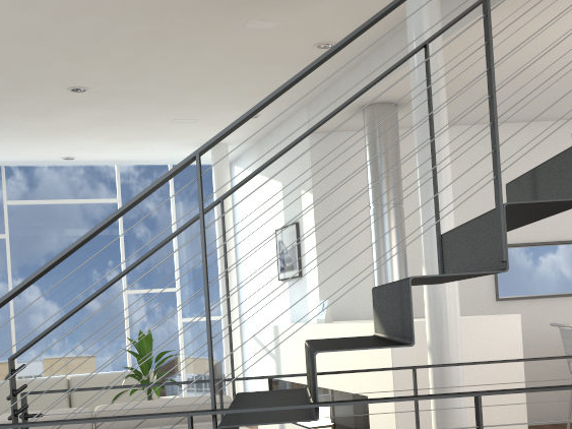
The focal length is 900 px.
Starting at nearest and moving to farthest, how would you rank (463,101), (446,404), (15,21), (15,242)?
(446,404) → (15,21) → (463,101) → (15,242)

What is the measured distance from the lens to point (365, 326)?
15.6 ft

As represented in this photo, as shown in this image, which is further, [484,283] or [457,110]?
[484,283]

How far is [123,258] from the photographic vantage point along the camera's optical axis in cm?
849

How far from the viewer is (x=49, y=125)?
678 centimetres

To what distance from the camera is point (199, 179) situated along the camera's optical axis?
2206 millimetres

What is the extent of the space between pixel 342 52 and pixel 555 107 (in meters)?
1.71

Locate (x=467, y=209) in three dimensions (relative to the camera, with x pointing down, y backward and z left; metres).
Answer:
(-0.03, -6.50, -1.32)

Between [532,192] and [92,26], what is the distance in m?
2.66

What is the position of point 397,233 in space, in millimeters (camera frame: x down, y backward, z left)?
(118, -5619, -699)

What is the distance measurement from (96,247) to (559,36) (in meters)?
5.19

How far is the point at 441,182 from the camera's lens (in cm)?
381

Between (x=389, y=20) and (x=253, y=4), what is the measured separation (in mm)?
772

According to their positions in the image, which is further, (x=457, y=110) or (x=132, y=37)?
(x=457, y=110)

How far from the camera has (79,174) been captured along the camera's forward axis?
850 cm

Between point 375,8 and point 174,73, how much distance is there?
59.1 inches

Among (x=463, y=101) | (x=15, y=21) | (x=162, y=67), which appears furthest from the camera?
(x=463, y=101)

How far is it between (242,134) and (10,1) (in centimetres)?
339

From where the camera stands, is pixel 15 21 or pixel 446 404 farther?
pixel 15 21

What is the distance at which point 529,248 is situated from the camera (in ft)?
21.5

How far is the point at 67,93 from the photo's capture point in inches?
232

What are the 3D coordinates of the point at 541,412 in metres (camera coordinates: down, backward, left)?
(1.42, -6.34, -1.85)

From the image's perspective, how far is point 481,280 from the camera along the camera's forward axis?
6.44m
